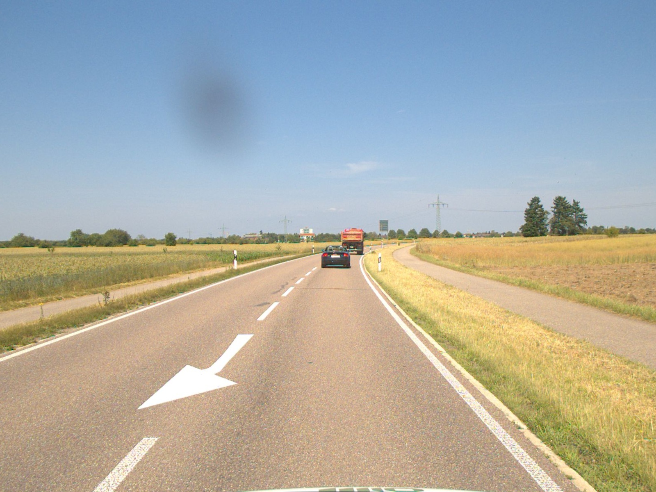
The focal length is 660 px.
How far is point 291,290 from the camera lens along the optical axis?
20.8 metres

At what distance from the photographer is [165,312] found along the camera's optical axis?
14.3m

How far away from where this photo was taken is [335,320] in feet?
43.2

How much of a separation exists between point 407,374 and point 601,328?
8.17 meters

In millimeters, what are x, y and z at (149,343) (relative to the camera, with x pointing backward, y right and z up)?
(-9993, -2690, -1399)

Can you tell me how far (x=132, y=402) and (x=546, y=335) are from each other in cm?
818

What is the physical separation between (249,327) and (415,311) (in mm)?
4514

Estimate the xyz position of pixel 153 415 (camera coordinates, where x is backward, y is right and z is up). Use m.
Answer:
(-5.90, -1.54, -1.44)

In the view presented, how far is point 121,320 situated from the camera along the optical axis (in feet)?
41.9

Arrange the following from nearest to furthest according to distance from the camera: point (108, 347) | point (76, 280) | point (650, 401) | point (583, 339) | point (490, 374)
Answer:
point (650, 401) → point (490, 374) → point (108, 347) → point (583, 339) → point (76, 280)

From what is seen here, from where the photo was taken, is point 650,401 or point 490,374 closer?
point 650,401

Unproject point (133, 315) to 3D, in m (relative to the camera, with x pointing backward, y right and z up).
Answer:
(-13.76, -4.02, -1.37)

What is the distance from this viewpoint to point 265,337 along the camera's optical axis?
10743 millimetres

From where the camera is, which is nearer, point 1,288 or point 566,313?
point 566,313

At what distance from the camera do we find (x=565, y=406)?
20.0 ft

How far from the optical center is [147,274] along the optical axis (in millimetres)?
40439

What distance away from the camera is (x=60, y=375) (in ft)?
24.7

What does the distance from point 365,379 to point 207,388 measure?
69.1 inches

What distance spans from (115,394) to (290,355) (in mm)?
2810

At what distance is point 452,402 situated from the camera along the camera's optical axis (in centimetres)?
652

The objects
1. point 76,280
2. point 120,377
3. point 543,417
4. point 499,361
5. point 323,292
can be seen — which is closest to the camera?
point 543,417

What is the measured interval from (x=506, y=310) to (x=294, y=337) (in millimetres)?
7653

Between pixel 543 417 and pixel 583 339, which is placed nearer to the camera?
pixel 543 417
